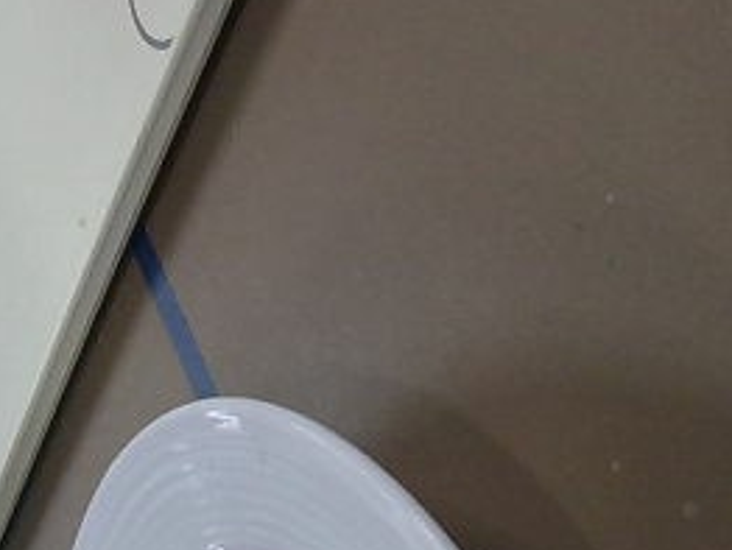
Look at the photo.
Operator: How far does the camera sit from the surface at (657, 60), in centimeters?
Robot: Roughly 20.0cm
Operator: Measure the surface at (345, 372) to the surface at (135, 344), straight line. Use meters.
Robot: Roughly 0.106m
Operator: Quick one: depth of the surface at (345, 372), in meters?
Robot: Roughly 0.273m
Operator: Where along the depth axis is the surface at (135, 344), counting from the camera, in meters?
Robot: Roughly 0.361m
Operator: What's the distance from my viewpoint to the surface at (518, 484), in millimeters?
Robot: Roughly 229mm
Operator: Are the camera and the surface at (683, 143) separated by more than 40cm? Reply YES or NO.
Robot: NO
